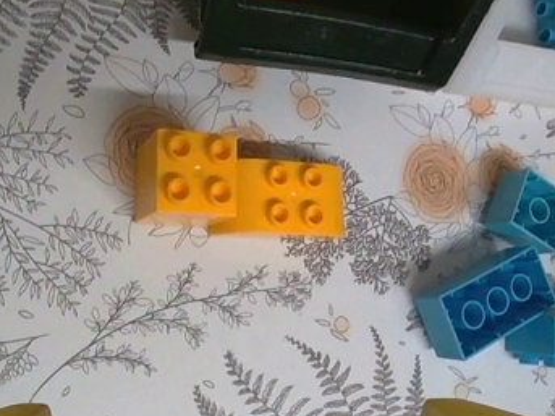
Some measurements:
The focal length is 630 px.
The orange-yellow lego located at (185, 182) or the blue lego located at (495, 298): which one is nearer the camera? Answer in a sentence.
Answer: The nearer to the camera, of the orange-yellow lego located at (185, 182) and the blue lego located at (495, 298), is the orange-yellow lego.
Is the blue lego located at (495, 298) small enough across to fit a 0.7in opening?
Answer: no
